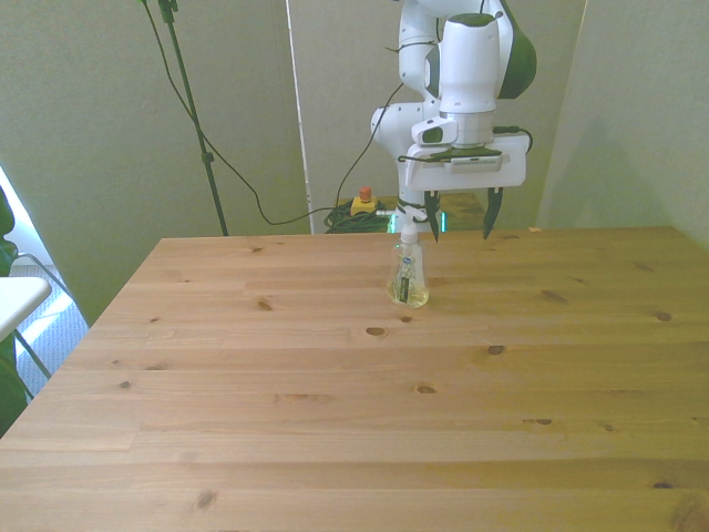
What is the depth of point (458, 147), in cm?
68.8
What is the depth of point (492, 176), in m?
0.715
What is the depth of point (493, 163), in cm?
70.5
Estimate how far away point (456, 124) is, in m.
0.659
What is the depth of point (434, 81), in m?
0.691
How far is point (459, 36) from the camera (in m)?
0.611
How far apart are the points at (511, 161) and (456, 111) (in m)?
0.128
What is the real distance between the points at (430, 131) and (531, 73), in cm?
20.2
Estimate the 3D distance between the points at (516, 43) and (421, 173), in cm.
25.1
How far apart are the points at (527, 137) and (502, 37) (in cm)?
17.0
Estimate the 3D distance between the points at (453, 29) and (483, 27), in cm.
4.1
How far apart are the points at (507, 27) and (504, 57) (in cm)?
8.4
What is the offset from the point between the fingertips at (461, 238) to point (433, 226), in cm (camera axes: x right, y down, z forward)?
-5.3, -2.0, -2.1
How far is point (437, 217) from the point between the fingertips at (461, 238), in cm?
6.6
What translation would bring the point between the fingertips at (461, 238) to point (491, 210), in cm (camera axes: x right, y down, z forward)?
4.2, -4.7, -3.7
